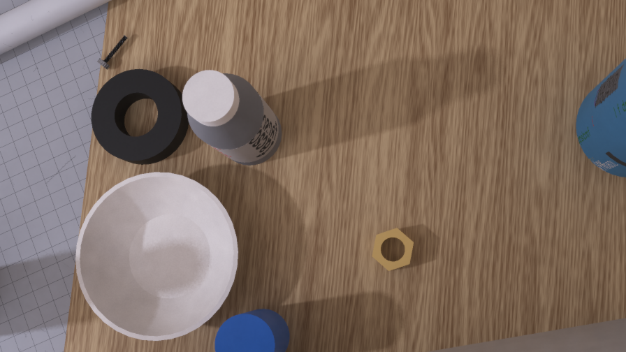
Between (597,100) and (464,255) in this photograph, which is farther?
(464,255)

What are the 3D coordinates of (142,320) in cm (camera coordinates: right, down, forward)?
(-11.6, 9.9, 50.5)

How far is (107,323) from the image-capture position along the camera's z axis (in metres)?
0.494

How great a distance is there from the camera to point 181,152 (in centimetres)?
53.8

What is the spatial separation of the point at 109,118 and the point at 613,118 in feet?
1.095

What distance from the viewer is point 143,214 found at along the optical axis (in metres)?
0.527

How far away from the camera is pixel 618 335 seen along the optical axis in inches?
16.18

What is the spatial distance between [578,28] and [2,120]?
0.427 meters

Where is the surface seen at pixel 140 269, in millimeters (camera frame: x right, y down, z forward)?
(-123, 66, 526)

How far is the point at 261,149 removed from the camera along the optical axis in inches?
19.43

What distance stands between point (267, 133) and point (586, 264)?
23.0 centimetres

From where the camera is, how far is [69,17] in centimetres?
54.6

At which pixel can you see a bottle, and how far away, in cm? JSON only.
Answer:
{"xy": [231, 116], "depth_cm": 42.5}

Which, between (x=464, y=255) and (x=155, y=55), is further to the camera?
(x=155, y=55)

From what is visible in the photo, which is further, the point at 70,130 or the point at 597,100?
the point at 70,130

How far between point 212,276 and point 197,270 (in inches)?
0.51

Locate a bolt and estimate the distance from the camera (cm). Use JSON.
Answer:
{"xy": [112, 53], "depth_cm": 54.7}

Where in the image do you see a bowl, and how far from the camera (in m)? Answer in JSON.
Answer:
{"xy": [156, 256], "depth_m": 0.526}

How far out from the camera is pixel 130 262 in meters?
0.528

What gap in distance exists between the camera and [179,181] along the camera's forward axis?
0.503m
